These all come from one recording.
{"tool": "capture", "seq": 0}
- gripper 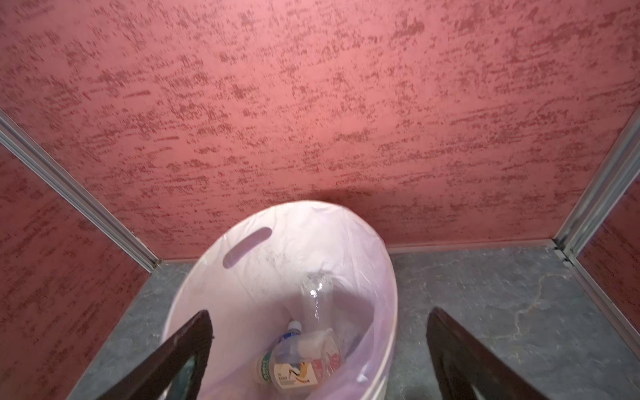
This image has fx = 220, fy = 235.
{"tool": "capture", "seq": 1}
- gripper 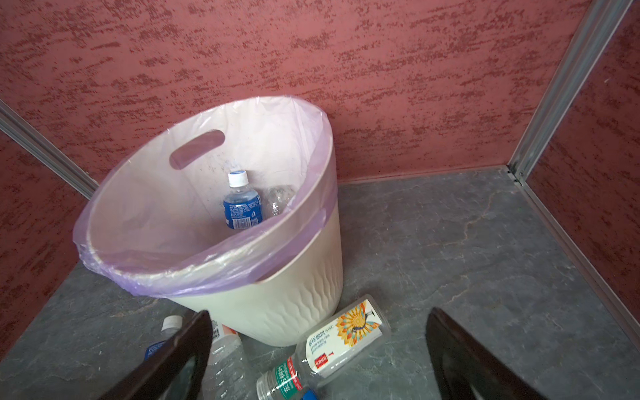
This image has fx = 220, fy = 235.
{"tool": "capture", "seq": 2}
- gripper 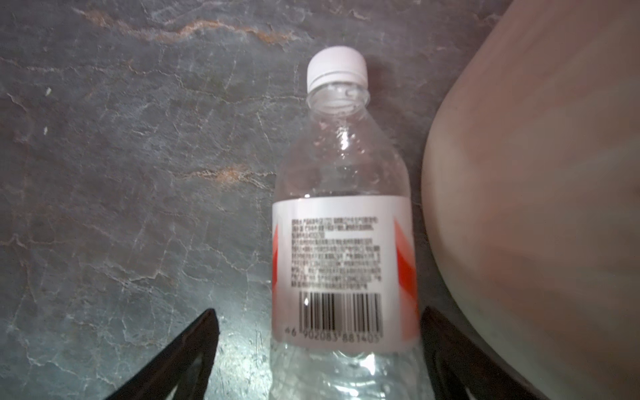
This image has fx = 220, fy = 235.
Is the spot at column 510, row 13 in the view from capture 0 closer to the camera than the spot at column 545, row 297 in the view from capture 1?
yes
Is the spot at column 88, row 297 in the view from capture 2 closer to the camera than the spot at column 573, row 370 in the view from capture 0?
yes
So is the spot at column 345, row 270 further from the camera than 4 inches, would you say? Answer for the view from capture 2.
no
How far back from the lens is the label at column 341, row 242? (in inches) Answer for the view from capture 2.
3.2 inches
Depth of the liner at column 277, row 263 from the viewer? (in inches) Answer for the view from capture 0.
16.3 inches
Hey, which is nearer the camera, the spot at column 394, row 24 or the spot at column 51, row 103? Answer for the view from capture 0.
the spot at column 394, row 24
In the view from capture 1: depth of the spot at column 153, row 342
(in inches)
16.9 inches
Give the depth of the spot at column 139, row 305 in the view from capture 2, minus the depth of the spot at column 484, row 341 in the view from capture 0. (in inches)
-10.8 inches
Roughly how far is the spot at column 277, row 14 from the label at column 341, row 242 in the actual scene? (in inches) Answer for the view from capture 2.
6.7 inches
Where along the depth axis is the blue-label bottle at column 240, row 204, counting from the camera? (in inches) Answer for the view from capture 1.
14.9 inches
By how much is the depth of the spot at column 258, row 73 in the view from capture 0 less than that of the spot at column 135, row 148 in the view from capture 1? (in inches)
8.7 inches
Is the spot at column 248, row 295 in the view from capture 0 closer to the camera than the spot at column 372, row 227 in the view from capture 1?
yes
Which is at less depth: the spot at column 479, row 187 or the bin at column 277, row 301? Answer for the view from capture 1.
the bin at column 277, row 301
